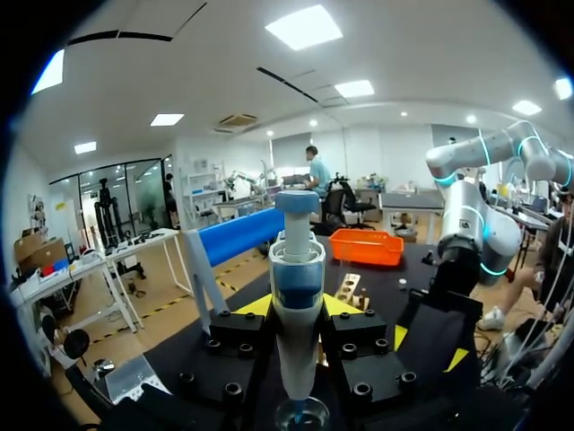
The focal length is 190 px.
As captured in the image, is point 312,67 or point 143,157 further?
point 143,157

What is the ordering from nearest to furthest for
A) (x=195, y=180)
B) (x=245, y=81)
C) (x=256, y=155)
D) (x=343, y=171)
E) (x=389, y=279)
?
(x=389, y=279) → (x=245, y=81) → (x=195, y=180) → (x=343, y=171) → (x=256, y=155)

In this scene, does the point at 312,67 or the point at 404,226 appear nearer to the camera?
the point at 312,67

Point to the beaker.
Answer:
(301,415)

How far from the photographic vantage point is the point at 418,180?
430.8cm

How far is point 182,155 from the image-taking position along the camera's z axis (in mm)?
4067

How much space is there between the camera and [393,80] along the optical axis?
2.070 metres

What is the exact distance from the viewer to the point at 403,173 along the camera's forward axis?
14.633 feet

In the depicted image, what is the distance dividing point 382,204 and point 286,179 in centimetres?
470.4

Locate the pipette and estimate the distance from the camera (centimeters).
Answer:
[298,277], 7.7 centimeters

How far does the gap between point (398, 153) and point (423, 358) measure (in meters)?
5.325

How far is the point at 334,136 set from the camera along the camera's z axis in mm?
5265

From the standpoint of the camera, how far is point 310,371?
0.281ft

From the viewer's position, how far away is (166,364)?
0.857ft

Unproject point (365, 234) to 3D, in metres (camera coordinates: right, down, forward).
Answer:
(0.304, 0.045, 0.796)

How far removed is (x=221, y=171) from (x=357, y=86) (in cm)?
409.2

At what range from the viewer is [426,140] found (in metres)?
3.897

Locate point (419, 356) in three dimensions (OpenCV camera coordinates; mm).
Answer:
(249, 267, 253)

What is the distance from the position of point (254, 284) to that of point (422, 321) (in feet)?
1.735
